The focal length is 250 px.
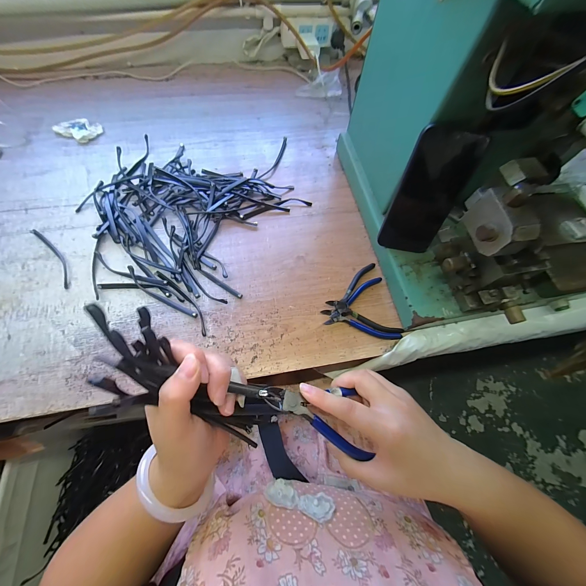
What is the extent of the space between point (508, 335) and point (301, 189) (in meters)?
0.443

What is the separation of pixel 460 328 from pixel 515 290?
9.0 cm

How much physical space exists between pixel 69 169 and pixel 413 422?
2.338 ft

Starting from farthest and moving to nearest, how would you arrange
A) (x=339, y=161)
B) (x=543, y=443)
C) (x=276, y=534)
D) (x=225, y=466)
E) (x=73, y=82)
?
1. (x=543, y=443)
2. (x=73, y=82)
3. (x=339, y=161)
4. (x=225, y=466)
5. (x=276, y=534)

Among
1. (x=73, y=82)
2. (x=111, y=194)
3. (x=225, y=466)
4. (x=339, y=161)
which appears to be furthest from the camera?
(x=73, y=82)

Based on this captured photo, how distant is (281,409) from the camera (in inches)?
8.12

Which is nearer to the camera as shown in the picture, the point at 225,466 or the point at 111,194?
the point at 225,466

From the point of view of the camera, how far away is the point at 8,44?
568 millimetres

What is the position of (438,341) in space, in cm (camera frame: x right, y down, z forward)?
(22.8, 7.6, 39.0)

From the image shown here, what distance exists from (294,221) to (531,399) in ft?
4.521

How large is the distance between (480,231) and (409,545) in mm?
312

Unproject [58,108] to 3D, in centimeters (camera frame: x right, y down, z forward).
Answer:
(-52.6, -41.3, 55.7)

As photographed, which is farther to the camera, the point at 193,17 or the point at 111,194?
the point at 193,17

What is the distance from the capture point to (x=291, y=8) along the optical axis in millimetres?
575

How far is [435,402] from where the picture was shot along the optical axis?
1098 millimetres

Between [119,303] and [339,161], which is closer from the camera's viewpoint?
[119,303]

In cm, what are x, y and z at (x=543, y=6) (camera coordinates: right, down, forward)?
(16.6, -18.9, 16.4)

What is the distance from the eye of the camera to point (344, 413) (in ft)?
0.666

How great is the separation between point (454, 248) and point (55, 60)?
3.218 feet

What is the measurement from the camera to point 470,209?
11.77 inches

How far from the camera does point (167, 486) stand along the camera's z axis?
0.634 feet

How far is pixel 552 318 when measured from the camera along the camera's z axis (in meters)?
0.408

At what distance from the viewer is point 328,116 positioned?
1.947 ft
